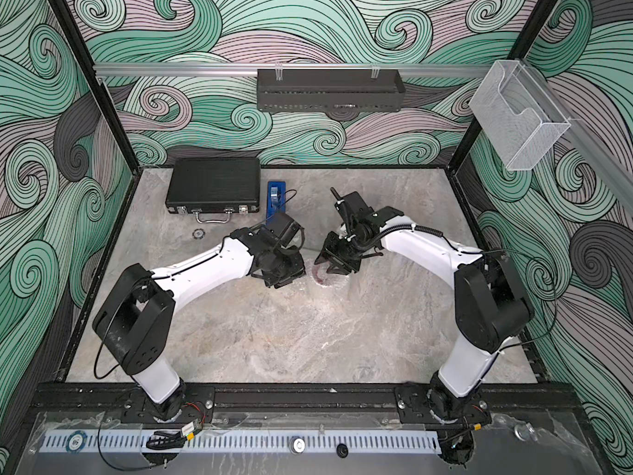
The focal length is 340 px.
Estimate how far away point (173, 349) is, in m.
0.833
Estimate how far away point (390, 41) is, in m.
0.922
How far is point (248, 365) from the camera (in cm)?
80.9
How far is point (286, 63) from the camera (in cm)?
97.2
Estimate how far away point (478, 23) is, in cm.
87.9
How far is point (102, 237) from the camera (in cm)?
106.3
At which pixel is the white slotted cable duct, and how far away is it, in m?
(200, 442), 0.711 m
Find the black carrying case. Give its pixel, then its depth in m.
(192, 188), 1.101 m
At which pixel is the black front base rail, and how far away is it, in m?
(56, 403), 0.763 m
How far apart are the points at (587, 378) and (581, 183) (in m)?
0.430
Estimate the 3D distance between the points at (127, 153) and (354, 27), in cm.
86.6
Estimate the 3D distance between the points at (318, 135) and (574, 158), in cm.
69.3
